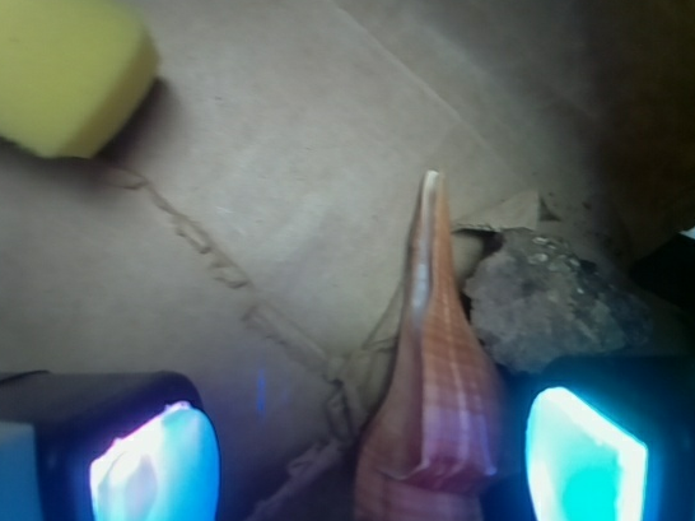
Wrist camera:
**Question:** is the camera less than 20 cm away from the surface at (349, 78)
**Answer:** yes

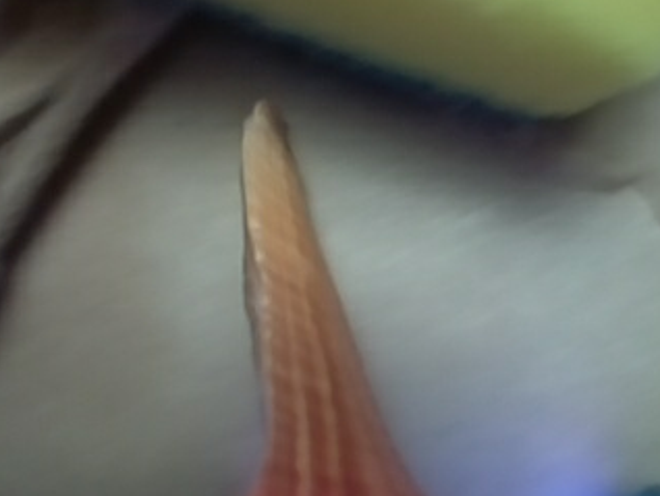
**Question:** is the camera less than 10 cm away from the surface at (140, 175)
**Answer:** yes

